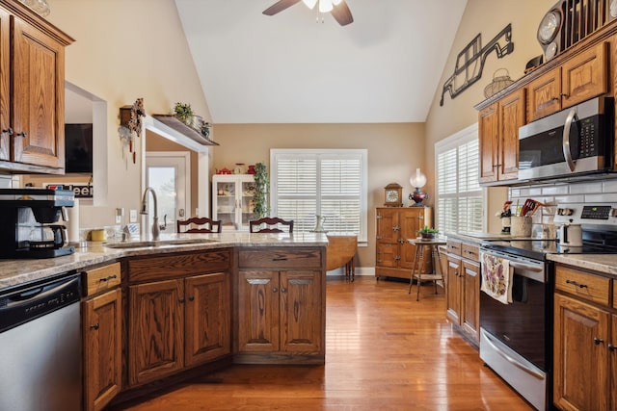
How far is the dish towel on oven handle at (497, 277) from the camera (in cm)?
239.8
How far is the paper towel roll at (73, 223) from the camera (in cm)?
240.6
